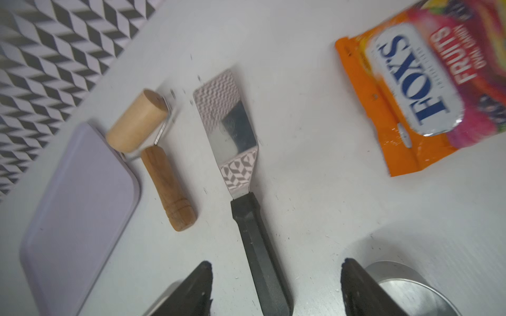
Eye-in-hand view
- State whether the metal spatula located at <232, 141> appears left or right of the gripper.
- Left, I think.
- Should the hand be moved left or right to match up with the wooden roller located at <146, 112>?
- Confirmed: left.
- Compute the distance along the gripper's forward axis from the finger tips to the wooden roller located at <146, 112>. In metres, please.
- 0.182 m ahead.
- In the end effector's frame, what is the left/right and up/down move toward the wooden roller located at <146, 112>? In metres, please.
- Go 0.161 m to the left and 0.038 m up.
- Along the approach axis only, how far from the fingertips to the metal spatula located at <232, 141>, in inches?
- I'd say 5.6 in.
